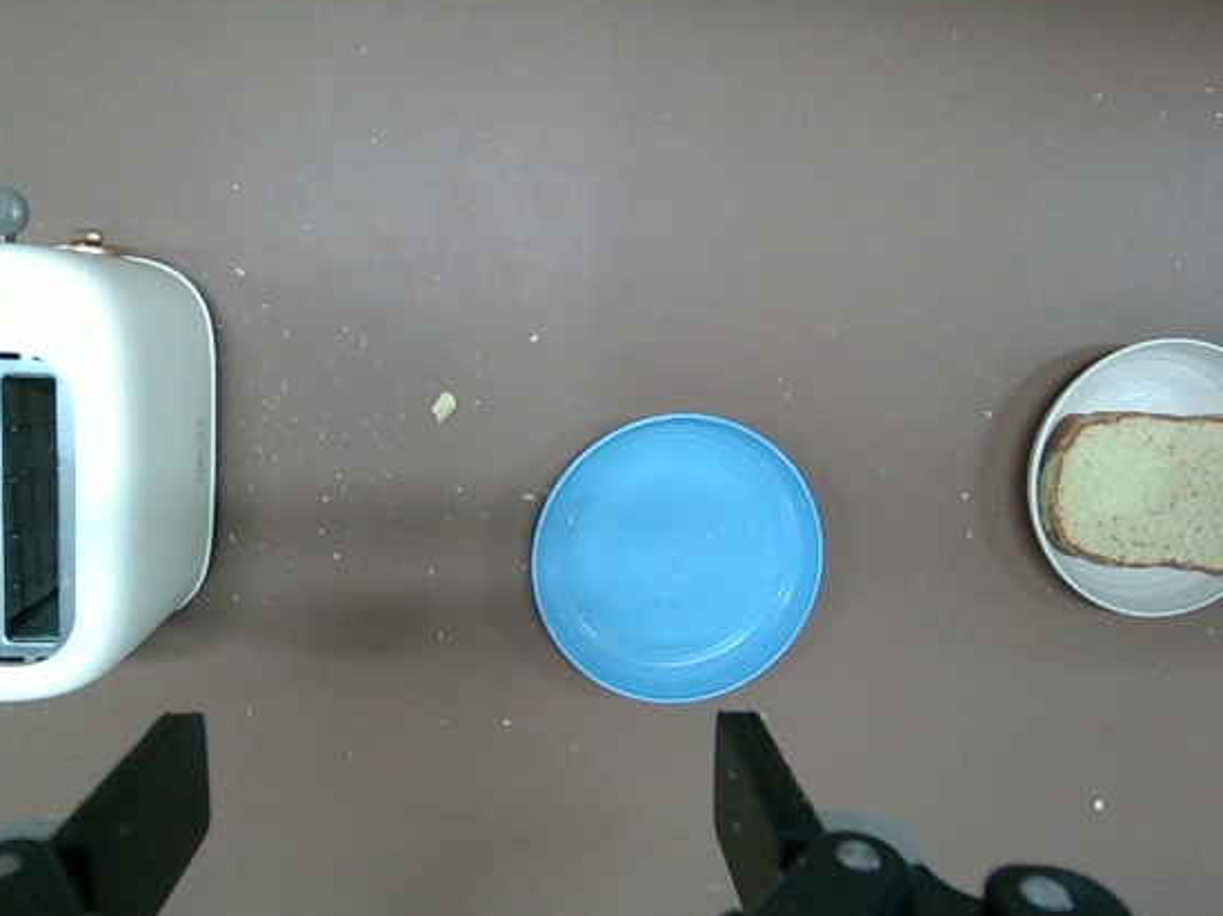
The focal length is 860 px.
<question>Which way, closer to the camera or farther from it, must the blue plate @ [677, 556] be carried to arrive at the white toaster?</question>
<answer>closer</answer>
<question>To head to the blue plate @ [677, 556], should the white toaster move down or up in the image?</question>
<answer>down</answer>
<question>Tell me whether the white toaster is left or right of the blue plate @ [677, 556] in the image.</question>
<answer>left</answer>
<question>Does the blue plate @ [677, 556] measure under 20 inches across? Yes or no?</question>
<answer>Yes.</answer>
